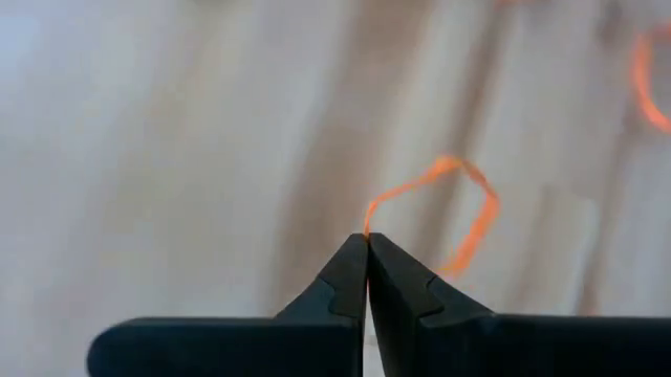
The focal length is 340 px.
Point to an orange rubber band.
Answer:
(440, 209)

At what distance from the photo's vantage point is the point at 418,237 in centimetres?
17.8

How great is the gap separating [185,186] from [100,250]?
46 mm

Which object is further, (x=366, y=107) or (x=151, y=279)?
(x=366, y=107)

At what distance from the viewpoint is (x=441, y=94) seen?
18.4 centimetres

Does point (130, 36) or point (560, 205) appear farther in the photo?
point (560, 205)

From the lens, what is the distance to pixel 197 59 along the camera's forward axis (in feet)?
0.534

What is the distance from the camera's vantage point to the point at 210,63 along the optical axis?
16.4cm

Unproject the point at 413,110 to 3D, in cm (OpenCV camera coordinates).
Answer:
(4.0, -4.3, 18.1)

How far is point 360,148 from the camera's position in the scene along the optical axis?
0.573 ft

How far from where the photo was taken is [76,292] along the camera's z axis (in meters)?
0.149

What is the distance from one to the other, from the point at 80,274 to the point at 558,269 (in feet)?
0.802

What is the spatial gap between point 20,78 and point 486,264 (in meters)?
0.242

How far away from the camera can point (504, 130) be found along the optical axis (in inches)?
7.46

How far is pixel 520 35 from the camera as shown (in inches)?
7.64

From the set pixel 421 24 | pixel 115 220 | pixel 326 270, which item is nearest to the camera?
pixel 326 270

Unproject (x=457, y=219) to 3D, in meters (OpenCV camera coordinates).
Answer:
(0.064, 0.015, 0.182)

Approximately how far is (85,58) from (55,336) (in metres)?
0.125
